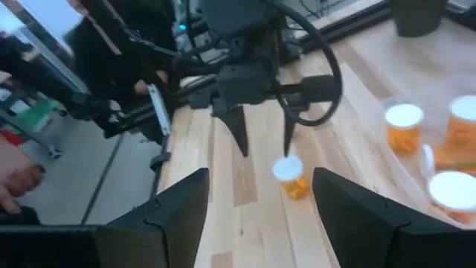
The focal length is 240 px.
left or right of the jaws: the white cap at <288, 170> For alignment with the white cap at <288, 170>, the direction of travel is right.
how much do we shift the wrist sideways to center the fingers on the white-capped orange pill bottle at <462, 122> To be in line with the white-capped orange pill bottle at <462, 122>, the fingertips should slide 26.9 cm to the right.
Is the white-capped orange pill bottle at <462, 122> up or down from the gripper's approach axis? To aim directly at the white-capped orange pill bottle at <462, 122>, the end effector must shift, in its own frame, down.
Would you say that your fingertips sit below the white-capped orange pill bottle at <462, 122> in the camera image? Yes.
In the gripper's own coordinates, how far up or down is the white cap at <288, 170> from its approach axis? The up/down move of the end effector in its own frame that lines it up with the white cap at <288, 170> is 11.8 cm down.
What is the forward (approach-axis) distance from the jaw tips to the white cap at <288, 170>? The forward distance from the fingertips along the gripper's pointing direction to the white cap at <288, 170> is 22.1 cm.
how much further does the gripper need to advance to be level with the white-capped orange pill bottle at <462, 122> The approach depth from the fingertips to the white-capped orange pill bottle at <462, 122> is about 19.2 cm.
